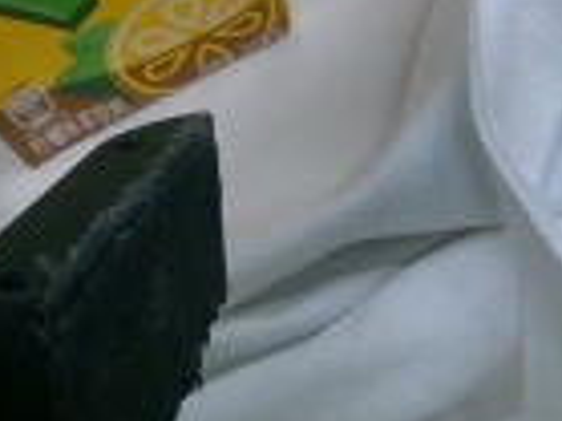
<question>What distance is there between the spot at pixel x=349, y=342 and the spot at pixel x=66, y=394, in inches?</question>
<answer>About 3.2 inches.</answer>
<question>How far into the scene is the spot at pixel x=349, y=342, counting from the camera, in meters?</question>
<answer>It's 0.148 meters away.</answer>
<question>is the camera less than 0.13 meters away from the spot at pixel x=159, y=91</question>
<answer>No</answer>
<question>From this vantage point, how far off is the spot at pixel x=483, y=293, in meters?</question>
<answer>Close to 0.148 meters.</answer>
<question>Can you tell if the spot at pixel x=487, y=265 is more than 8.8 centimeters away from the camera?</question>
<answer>Yes</answer>
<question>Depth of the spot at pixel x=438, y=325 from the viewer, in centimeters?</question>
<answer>Looks like 14.7 centimeters.</answer>
